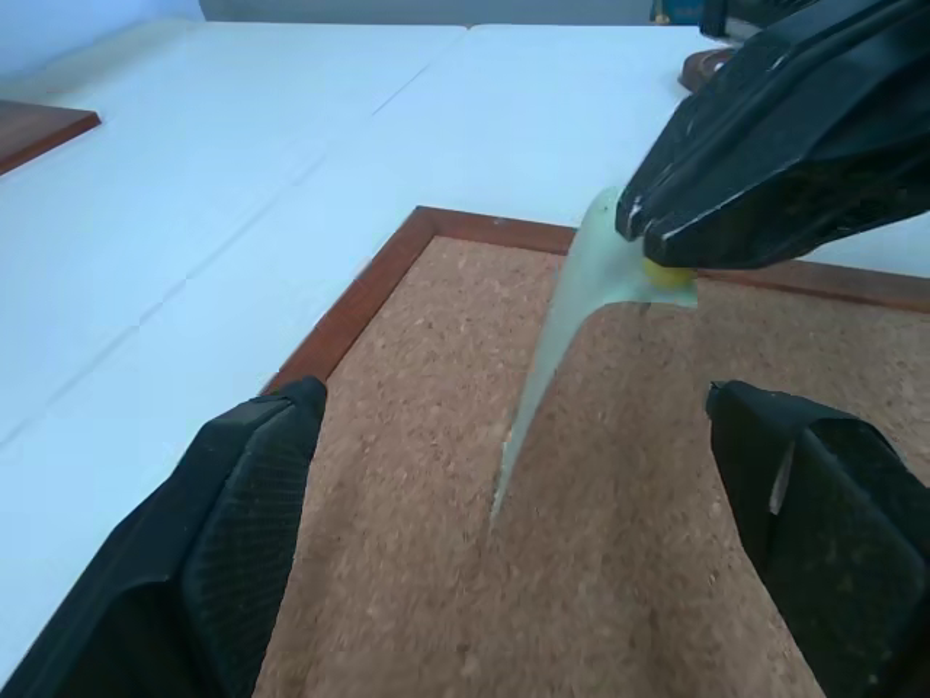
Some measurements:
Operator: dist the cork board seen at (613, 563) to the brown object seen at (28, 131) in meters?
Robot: 0.494
